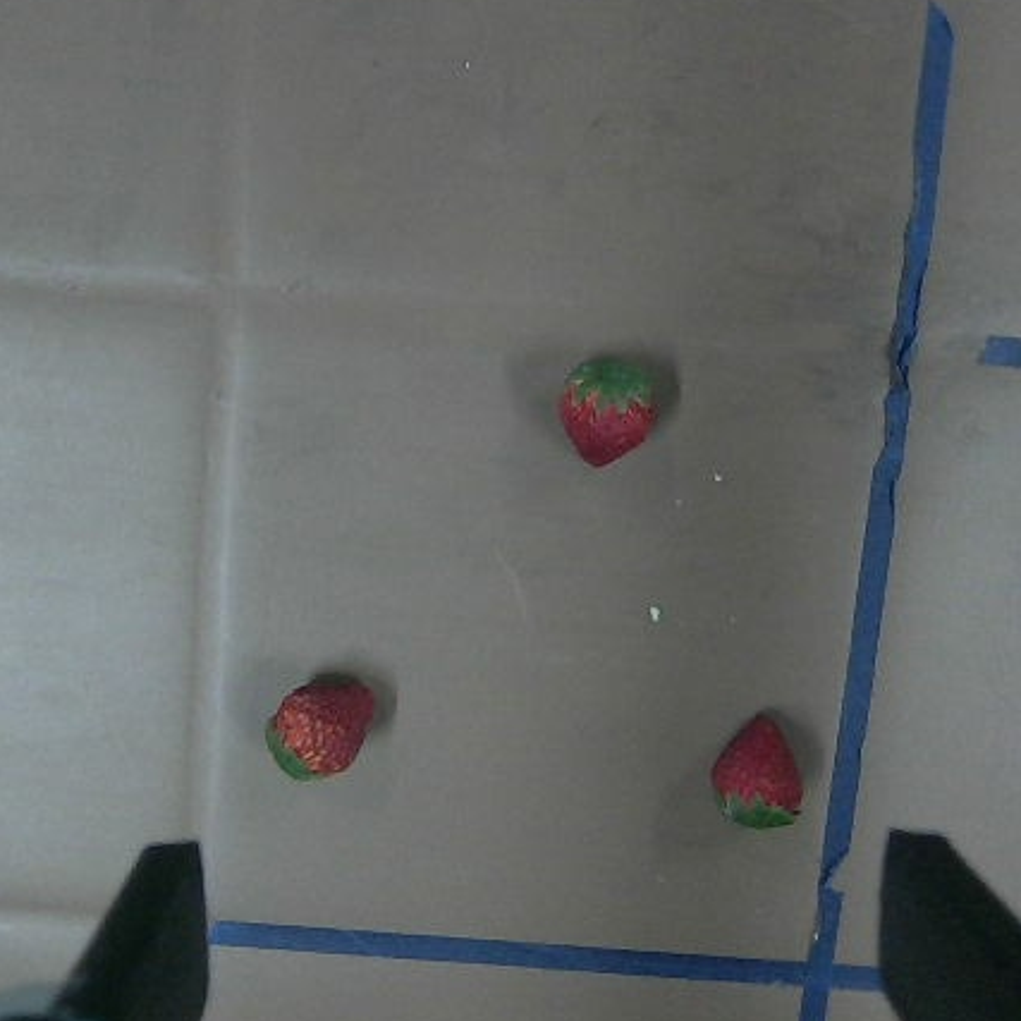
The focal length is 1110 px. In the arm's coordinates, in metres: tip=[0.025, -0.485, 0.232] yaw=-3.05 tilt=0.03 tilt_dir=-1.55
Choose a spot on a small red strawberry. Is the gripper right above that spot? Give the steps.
Small red strawberry: pixel (319, 725)
Where the gripper would land: (493, 584)
Error right in the image ~ -0.059 m
Error up in the image ~ -0.041 m
Image right, in the arm's axes = (cos(yaw), sin(yaw)) = (cos(-3.05), sin(-3.05)) = (-0.996, -0.091)
Image up, in the arm's axes = (-sin(yaw), cos(yaw)) = (0.091, -0.996)
Move = error right * image right + error up * image up = -0.059 * (-0.996, -0.091) + (-0.041) * (0.091, -0.996) = (0.055, 0.046) m
Target = tip + move = (0.025, -0.485) + (0.055, 0.046) = (0.080, -0.439) m
Length of the move = sqrt(0.055**2 + 0.046**2) = 0.072 m
Lined up (within 0.02 m)? 0.072 >= 0.02, so no
